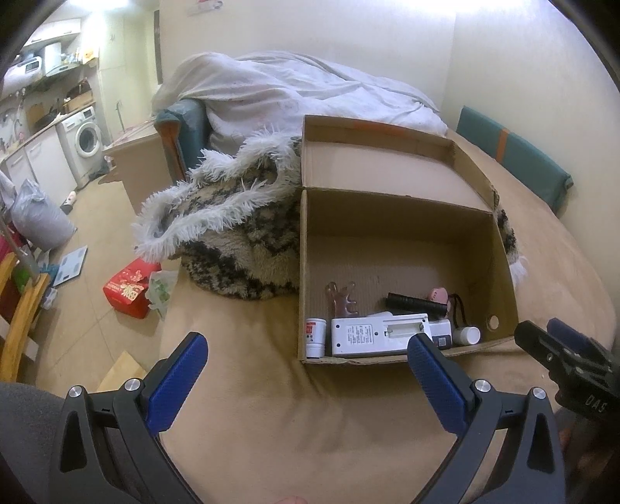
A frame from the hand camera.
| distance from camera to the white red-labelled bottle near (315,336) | 26.7 cm |
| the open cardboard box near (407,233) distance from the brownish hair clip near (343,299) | 13.8 cm |
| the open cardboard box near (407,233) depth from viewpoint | 33.2 cm |
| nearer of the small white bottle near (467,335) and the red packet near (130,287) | the small white bottle |
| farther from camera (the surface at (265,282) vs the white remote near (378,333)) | the surface at (265,282) |
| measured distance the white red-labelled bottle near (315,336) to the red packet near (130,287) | 82.2 cm |
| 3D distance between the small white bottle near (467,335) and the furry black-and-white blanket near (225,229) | 35.2 cm |
